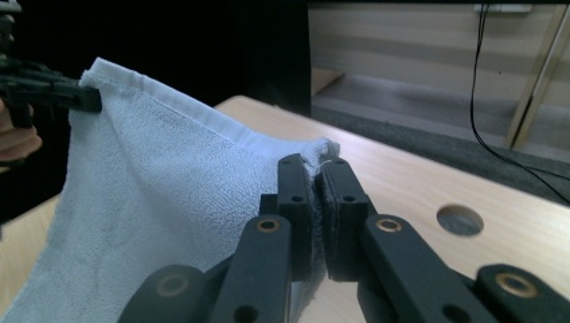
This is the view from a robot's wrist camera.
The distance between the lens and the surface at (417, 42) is 1290 millimeters.
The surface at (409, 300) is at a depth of 49 millimeters.
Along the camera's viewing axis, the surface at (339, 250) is 78 millimeters out.
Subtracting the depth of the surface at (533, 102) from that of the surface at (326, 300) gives -859 millimeters.
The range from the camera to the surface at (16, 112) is 290 millimeters.
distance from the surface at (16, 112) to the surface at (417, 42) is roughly 1402 millimeters
